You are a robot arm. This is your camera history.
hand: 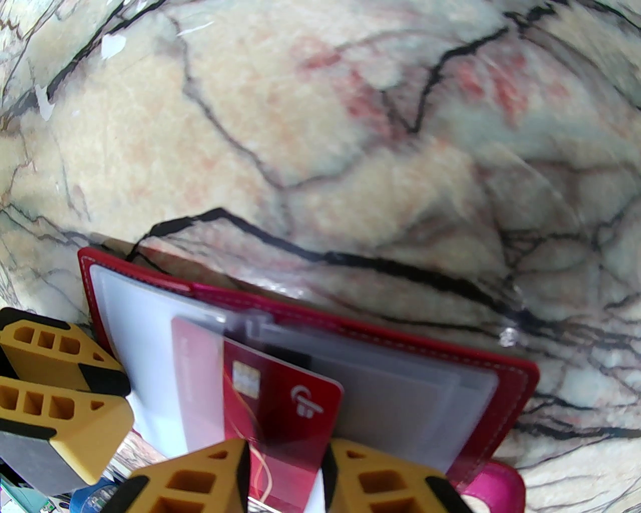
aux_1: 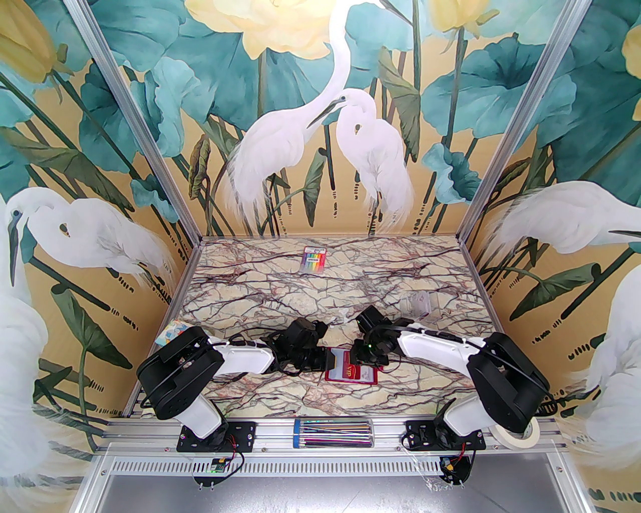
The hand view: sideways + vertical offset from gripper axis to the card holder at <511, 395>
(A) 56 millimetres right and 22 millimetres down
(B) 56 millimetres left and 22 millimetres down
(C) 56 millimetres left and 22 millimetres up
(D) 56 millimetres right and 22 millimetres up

D

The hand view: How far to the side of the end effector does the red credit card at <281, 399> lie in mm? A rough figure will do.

4 millimetres left

